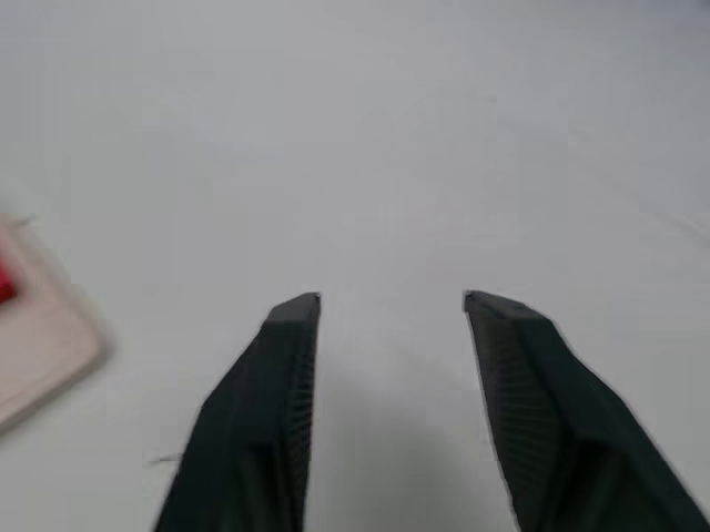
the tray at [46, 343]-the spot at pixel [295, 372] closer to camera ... the spot at pixel [295, 372]
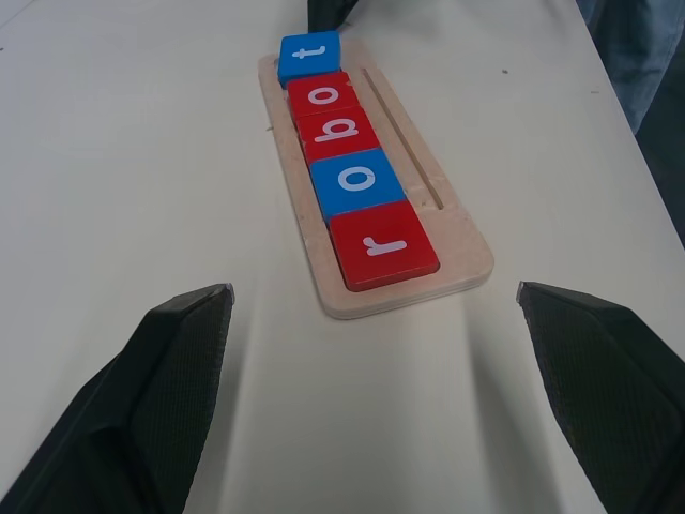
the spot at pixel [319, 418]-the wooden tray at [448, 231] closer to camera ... the spot at pixel [319, 418]
